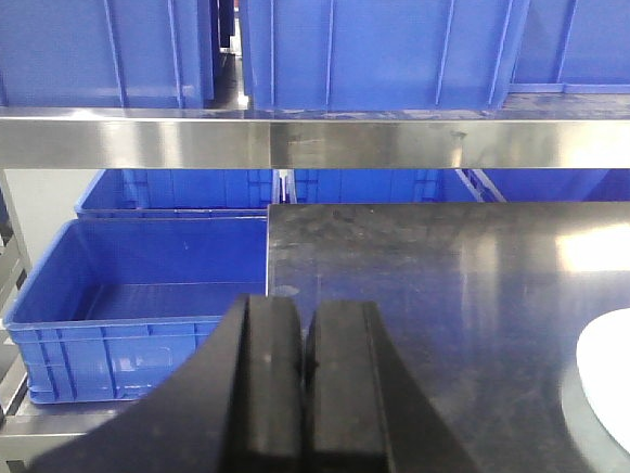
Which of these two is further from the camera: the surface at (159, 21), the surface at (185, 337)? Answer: the surface at (185, 337)
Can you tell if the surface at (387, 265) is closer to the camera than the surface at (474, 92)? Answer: yes
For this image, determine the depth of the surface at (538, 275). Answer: 52.3 centimeters
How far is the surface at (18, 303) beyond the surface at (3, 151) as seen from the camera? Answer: 28.7 centimeters
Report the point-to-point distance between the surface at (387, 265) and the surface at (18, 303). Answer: 65.2 centimeters
